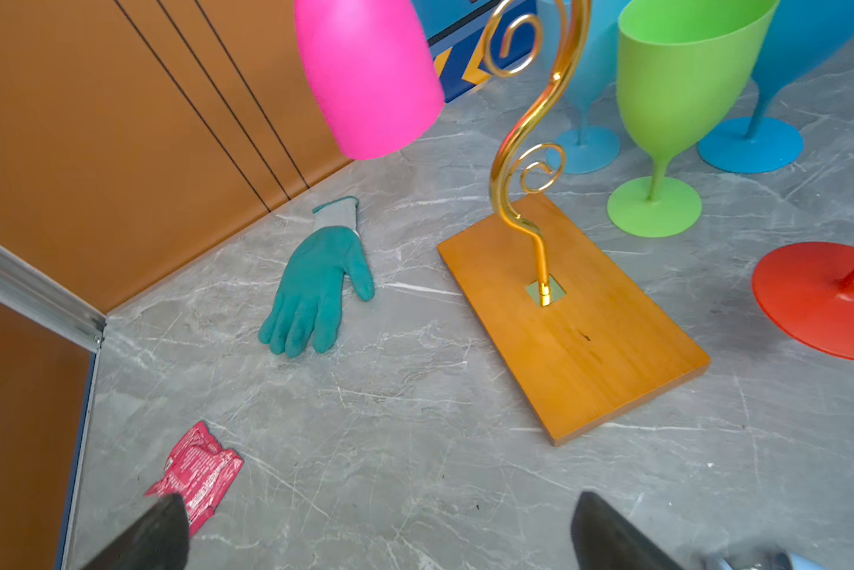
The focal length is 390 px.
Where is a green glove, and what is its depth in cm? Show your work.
Position in the image: (326, 258)
Endpoints: (291, 356), (355, 230)
Span in the image = √((355 − 291)² + (356 − 230)²) = 141 px
Real span ≈ 16.7 cm
Depth = focal length × real span ÷ span in the image = 390 × 16.7 ÷ 141 = 46.2 cm
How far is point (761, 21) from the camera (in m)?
0.226
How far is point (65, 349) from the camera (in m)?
0.588
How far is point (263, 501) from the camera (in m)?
0.354
